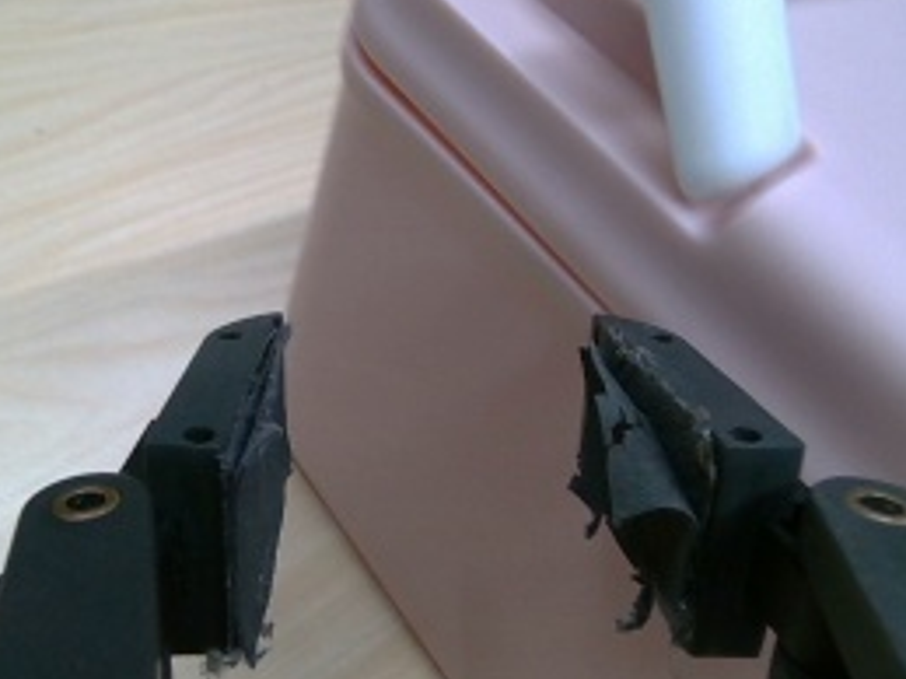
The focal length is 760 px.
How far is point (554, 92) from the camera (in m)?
0.14
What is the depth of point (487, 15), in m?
0.15
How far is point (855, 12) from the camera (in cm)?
16.3
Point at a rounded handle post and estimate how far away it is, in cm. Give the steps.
Location: (715, 61)
Endpoints: (657, 63), (785, 42)
Apparent size = sqrt((785 - 657)^2 + (63 - 42)^2) = 130 px
Actual size: about 1.9 cm
Depth = focal length * actual size / apparent size = 760 * 1.9 / 130 = 11.1 cm
